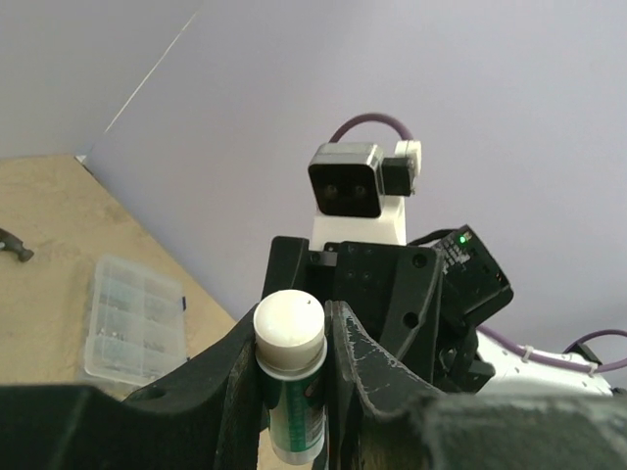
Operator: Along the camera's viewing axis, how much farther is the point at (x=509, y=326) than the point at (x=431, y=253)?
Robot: roughly 20.9 in
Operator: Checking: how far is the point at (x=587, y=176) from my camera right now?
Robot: roughly 26.3 in
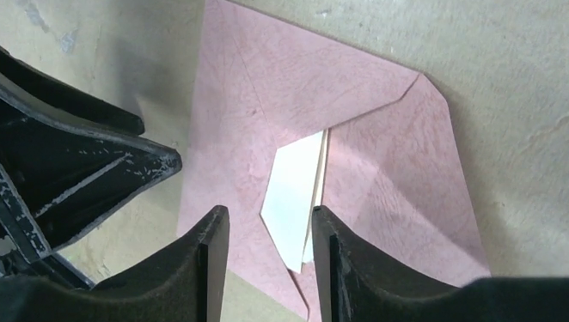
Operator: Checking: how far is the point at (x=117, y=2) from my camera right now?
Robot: roughly 8.6 in
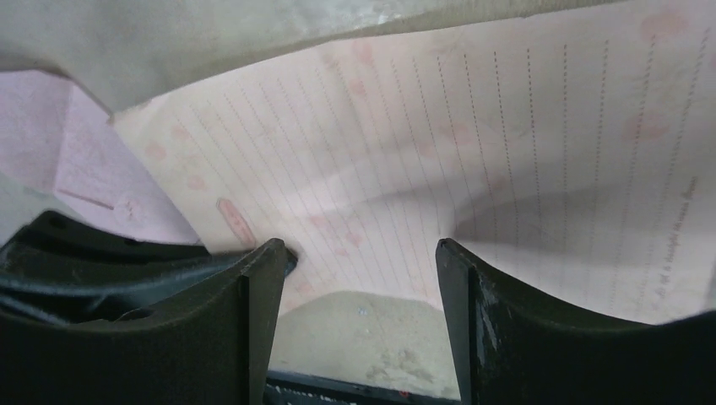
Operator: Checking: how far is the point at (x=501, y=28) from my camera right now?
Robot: roughly 4.1 in
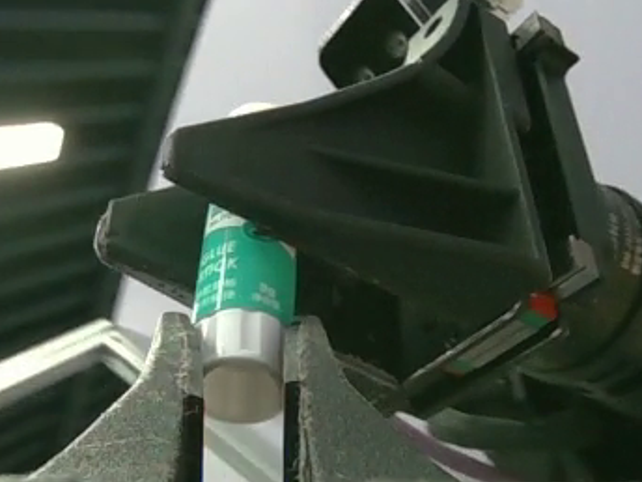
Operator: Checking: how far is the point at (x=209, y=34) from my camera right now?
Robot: roughly 32.4 in
